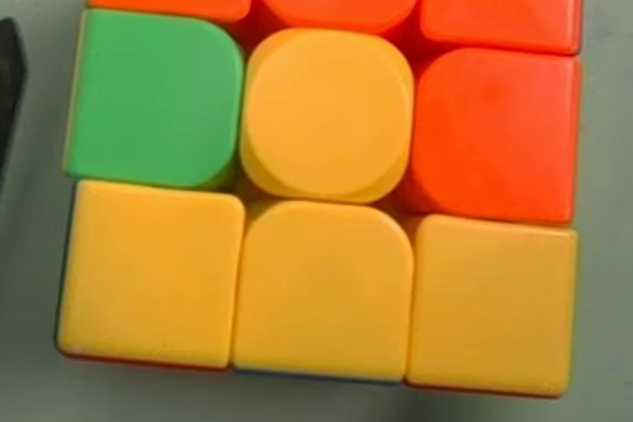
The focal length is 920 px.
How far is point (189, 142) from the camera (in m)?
0.098
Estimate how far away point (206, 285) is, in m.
0.095
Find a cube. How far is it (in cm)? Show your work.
Position in the image: (324, 125)
Opposite edges: (321, 200), (334, 30)
Size in pixels = √((334 - 321)² + (200 - 30)²) = 170 px
Actual size ≈ 1.8 cm
Distance from the camera = focal length · actual size / size in pixels = 920 · 1.8 / 170 = 9.7 cm
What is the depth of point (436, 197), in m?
0.098
